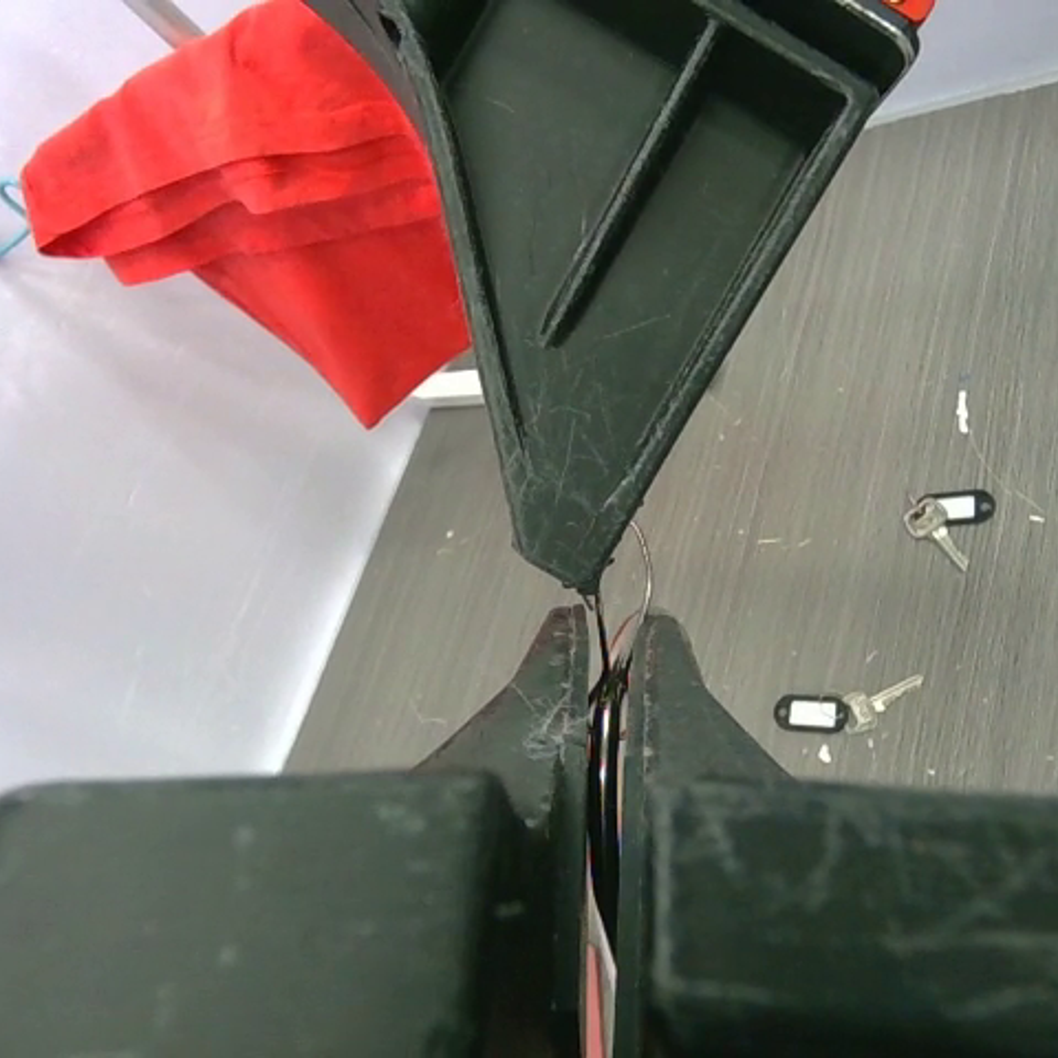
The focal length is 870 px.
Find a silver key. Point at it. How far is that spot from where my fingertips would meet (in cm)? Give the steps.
Where the fingertips would meet: at (604, 632), depth ~ 14.9 cm
Silver key: at (929, 516), depth ~ 53.5 cm
Forward = object depth - fingertip depth = 53.5 - 14.9 = 38.6 cm
Right of the fingertips ~ 19.5 cm
Down from the fingertips ~ -2.8 cm
Straight-line distance = sqrt(forward**2 + right**2 + down**2) = sqrt(38.6**2 + 19.5**2 + (-2.8)**2) = 43.3 cm
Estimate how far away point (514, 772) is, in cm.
8.1
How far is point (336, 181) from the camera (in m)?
0.54
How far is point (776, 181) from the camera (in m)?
0.12
